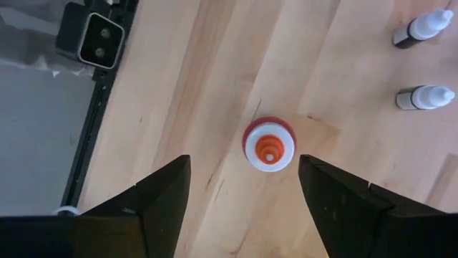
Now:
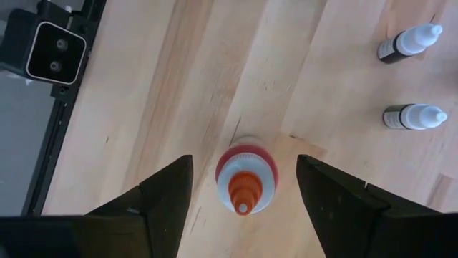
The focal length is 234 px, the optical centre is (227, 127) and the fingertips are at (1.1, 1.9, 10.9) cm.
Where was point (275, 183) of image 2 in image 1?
[295, 148]
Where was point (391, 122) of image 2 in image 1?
[403, 104]
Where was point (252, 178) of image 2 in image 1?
[276, 140]
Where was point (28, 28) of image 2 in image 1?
[80, 18]
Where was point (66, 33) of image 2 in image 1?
[109, 23]
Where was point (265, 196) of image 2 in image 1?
[287, 154]
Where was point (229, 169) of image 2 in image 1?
[254, 136]
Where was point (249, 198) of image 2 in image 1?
[274, 151]
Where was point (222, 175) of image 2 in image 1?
[248, 142]
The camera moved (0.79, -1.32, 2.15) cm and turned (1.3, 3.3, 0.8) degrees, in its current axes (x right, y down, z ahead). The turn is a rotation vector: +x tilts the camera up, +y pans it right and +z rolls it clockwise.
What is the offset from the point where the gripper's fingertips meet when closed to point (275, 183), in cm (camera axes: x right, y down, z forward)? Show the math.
In image 1: (295, 148)
Lens distortion: small
With the camera's turn undone = (295, 148) rotated by (-1.3, -3.3, -0.8) degrees = (281, 152)
Parallax in y = 152 - 183 = -31 px
Pixels from centre = 152 - 127 = 25 px
Depth = (focal length * move down - pixels from centre * move ahead) / parallax = (234 * (-1.32) - 25 * 2.15) / (-31) = (-308.88 - 53.75) / (-31) = -362.63 / (-31) = 11.7 cm
Right of the camera = (x - centre x) * depth / focal length = (275 - 227) * 11.7 / 234 = 2.4 cm
Down from the camera = (y - centre y) * depth / focal length = (183 - 127) * 11.7 / 234 = 2.8 cm
From the fingertips = (right, down, depth) - fingertips = (2.4, 2.8, 11.7) - (1.1, 1.9, 10.9) = (1.3, 0.9, 0.8) cm
Is that point where the fingertips would close? maybe
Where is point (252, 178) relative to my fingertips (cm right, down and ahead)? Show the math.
In image 1: (276, 140)
Lens distortion: small
With the camera's turn undone = (276, 140) rotated by (-1.3, -3.3, -0.8) degrees = (262, 145)
Parallax in y = 145 - 178 = -33 px
Pixels from centre = 145 - 127 = 18 px
Depth = (focal length * move down - pixels from centre * move ahead) / parallax = (234 * (-1.32) - 18 * 2.15) / (-33) = (-308.88 - 38.7) / (-33) = -347.58 / (-33) = 10.5 cm
Right of the camera = (x - centre x) * depth / focal length = (252 - 227) * 10.5 / 234 = 1.1 cm
Down from the camera = (y - centre y) * depth / focal length = (178 - 127) * 10.5 / 234 = 2.3 cm
From the fingertips = (right, down, depth) - fingertips = (1.1, 2.3, 10.5) - (1.1, 1.9, 10.9) = (0.0, 0.4, -0.4) cm
Is that point where the fingertips would close? yes
